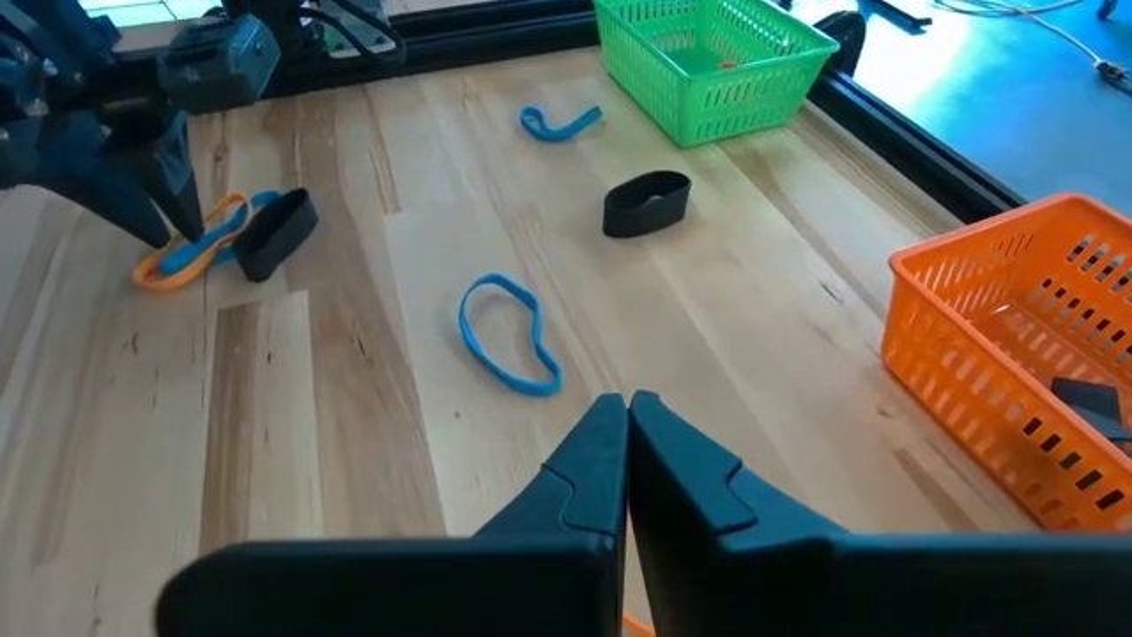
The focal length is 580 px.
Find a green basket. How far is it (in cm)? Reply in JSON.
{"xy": [736, 69], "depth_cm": 33.9}
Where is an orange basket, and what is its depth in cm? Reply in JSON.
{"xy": [1012, 292], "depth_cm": 28.0}
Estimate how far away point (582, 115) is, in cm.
39.5
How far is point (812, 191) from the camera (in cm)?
35.1
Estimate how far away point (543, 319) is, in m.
0.283
